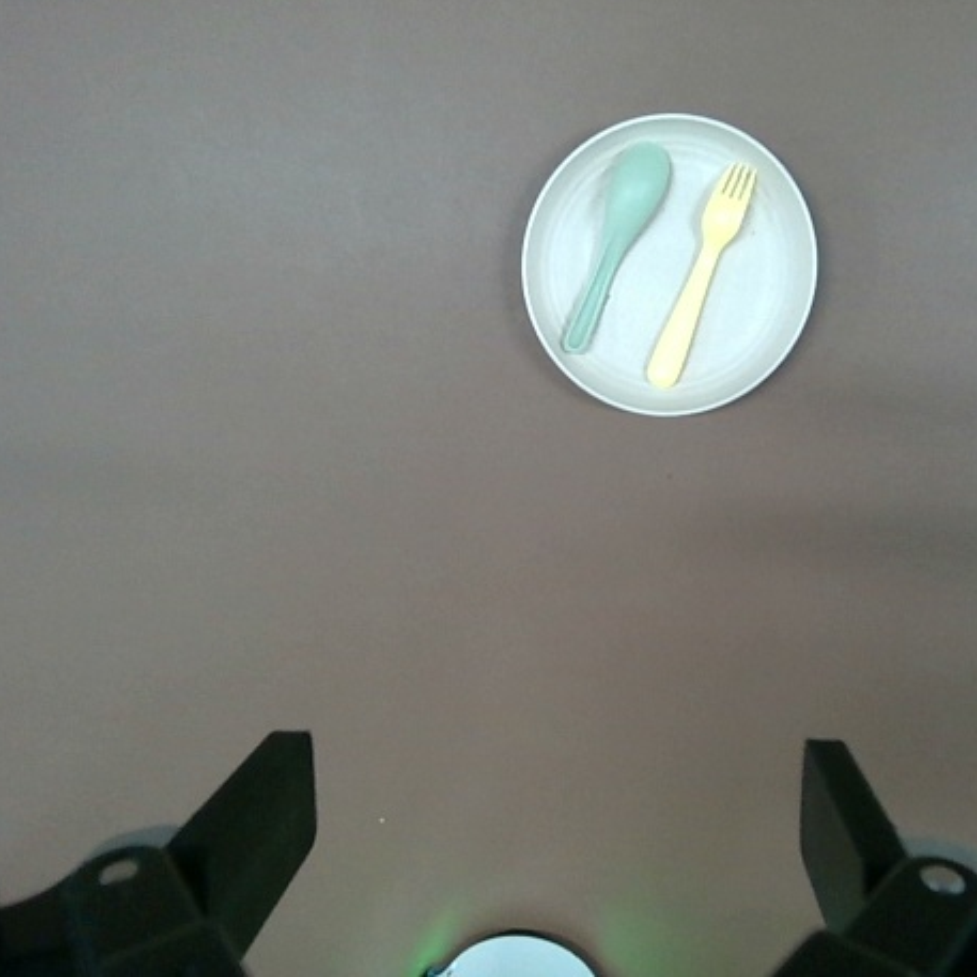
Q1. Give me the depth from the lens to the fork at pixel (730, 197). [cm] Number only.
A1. 55.6

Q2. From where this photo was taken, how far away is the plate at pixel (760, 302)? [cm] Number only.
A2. 58.3

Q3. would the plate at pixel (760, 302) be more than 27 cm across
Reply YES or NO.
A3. NO

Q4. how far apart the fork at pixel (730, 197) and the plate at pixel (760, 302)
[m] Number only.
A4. 0.075

